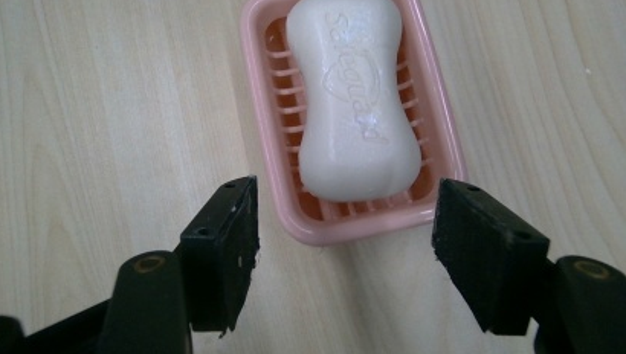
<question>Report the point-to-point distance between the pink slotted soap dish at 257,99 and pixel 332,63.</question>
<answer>The pink slotted soap dish at 257,99 and pixel 332,63 sit about 3.7 cm from each other.</answer>
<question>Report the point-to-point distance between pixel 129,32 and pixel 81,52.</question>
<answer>Pixel 129,32 and pixel 81,52 sit about 2.8 cm from each other.</answer>
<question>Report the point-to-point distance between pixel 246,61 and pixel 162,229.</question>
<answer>Pixel 246,61 and pixel 162,229 sit about 9.6 cm from each other.</answer>
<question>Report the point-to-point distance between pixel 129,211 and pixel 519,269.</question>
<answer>Pixel 129,211 and pixel 519,269 sit about 17.6 cm from each other.</answer>
